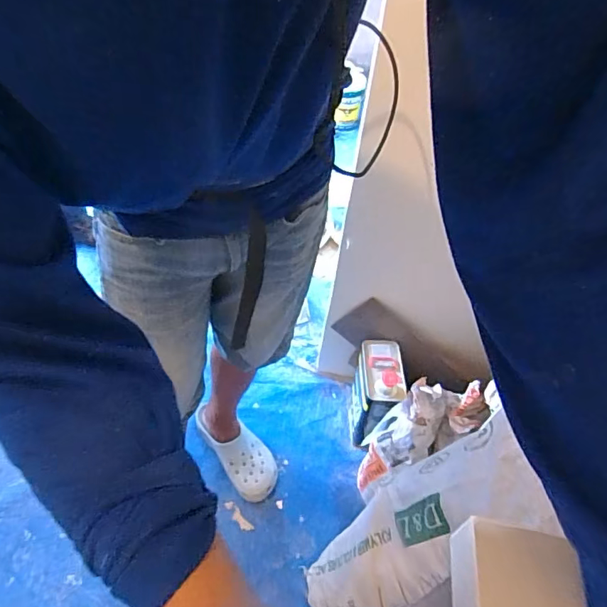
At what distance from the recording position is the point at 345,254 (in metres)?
1.012

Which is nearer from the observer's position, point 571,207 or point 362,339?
point 571,207

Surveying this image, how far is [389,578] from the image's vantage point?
2.535 ft

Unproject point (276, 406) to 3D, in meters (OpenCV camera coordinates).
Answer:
(-0.074, 0.281, 1.282)

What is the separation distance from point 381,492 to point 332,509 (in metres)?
0.308

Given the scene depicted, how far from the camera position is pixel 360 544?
0.862 meters

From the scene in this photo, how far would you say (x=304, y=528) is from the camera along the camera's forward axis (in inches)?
42.18

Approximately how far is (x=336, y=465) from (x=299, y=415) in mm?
165

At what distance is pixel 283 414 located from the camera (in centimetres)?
126.6

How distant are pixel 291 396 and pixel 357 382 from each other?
21.2 centimetres

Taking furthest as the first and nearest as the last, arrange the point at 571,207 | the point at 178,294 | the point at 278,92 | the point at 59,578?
the point at 59,578 > the point at 178,294 > the point at 278,92 > the point at 571,207

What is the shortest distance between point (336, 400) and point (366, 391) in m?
0.229

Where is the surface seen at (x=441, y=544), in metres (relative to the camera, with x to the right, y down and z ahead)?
(0.189, 0.334, 0.658)

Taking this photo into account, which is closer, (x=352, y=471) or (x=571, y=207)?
(x=571, y=207)

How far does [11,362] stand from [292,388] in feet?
3.575

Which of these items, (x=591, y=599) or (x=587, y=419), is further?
(x=591, y=599)

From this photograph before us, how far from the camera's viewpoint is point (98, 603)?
0.956 metres

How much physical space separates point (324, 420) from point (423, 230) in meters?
0.601

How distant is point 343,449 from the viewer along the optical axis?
1218 millimetres

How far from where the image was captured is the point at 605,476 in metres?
0.199

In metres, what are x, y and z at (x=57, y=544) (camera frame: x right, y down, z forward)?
(-0.549, 0.537, 1.029)

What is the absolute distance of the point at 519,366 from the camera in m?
0.227

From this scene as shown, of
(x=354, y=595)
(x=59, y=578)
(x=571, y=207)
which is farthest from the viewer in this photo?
(x=59, y=578)
